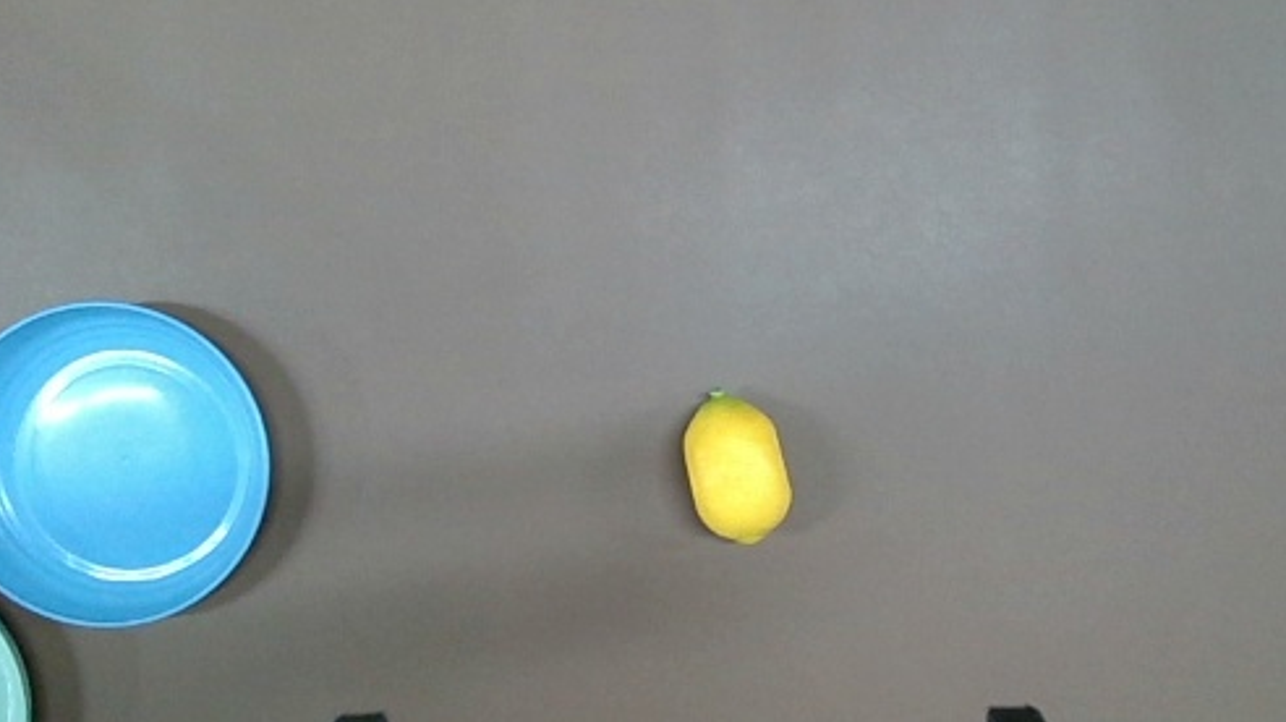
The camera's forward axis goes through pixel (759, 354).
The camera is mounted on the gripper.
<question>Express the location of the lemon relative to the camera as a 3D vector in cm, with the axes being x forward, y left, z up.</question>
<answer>(57.9, 1.5, -5.4)</answer>
